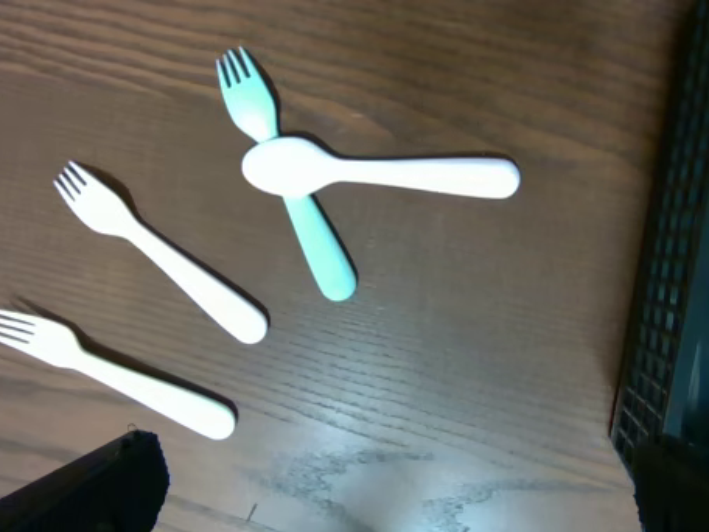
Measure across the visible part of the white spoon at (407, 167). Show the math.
Actual span ≈ 15.8 cm
Edges: (243, 166), (516, 168)
Span in the image = √((516 − 243)² + (168 − 166)²) = 273 px
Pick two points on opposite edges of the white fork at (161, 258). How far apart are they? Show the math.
Actual span ≈ 15.8 cm
Edges: (59, 176), (260, 338)
Span in the image = √((260 − 59)² + (338 − 176)²) = 258 px
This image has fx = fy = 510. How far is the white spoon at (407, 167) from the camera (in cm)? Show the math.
Depth = focal length × actual span / span in the image = 510 × 15.8 / 273 = 29.5 cm
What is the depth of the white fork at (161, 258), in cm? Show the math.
Depth = focal length × actual span / span in the image = 510 × 15.8 / 258 = 31.2 cm
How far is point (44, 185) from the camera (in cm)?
30.8
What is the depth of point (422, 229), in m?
0.297
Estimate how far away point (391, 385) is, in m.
0.306
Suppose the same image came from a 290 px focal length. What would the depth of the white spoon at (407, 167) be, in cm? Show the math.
Depth = focal length × actual span / span in the image = 290 × 15.8 / 273 = 16.8 cm
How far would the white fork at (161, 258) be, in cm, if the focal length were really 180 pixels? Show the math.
Depth = focal length × actual span / span in the image = 180 × 15.8 / 258 = 11.0 cm
